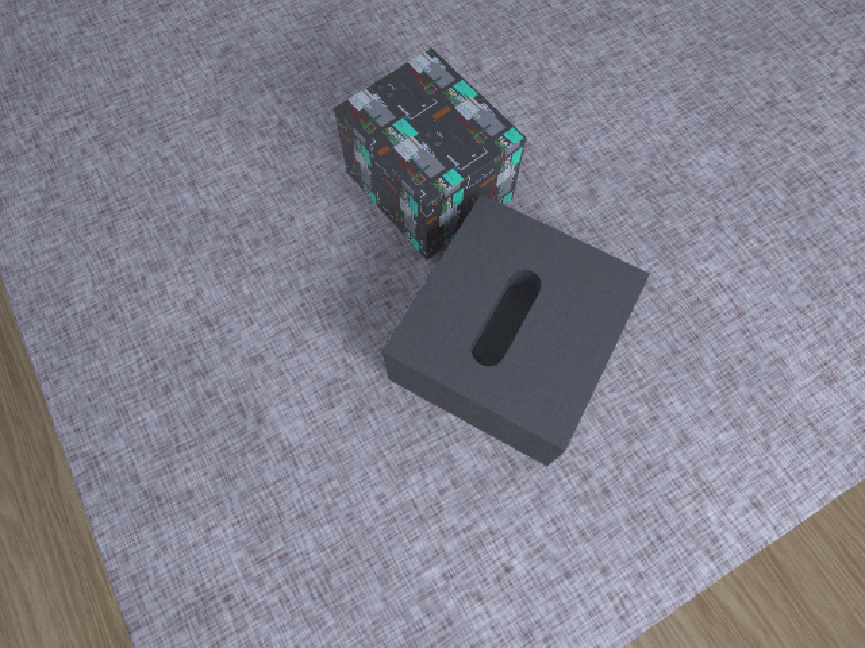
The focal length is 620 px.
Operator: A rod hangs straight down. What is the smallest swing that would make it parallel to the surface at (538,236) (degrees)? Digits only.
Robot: 90
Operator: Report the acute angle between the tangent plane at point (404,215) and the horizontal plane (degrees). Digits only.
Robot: 90
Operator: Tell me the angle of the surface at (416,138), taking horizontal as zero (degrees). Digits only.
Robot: 0
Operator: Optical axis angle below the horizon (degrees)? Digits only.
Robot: 68
